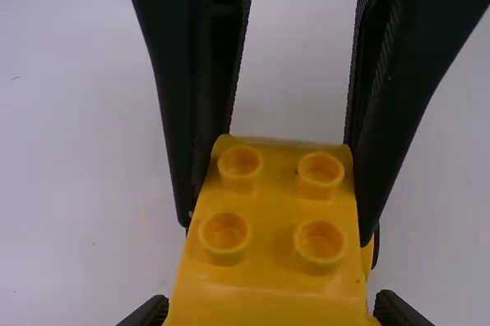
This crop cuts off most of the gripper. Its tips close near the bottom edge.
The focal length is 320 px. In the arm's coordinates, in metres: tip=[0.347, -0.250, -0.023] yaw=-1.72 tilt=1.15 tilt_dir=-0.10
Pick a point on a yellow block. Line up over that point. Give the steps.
Yellow block: pixel (267, 313)
Going straight down, the gripper lands at: (271, 311)
Error right in the picture ≈ 0.003 m
Error up in the picture ≈ -0.015 m
Picture right, in the arm's axes = (cos(yaw), sin(yaw)) = (cos(-1.72), sin(-1.72)) = (-0.149, -0.989)
Picture up, in the arm's axes = (-sin(yaw), cos(yaw)) = (0.989, -0.149)
Move = error right * picture right + error up * picture up = 0.003 * (-0.149, -0.989) + (-0.015) * (0.989, -0.149) = (-0.015, -0.001) m
New position = tip + move = (0.347, -0.250) + (-0.015, -0.001) = (0.332, -0.251) m
Length of the move = sqrt((-0.015)^2 + (-0.001)^2) = 0.015 m
Already lined up (within 0.02 m)? 0.015 < 0.02, so yes
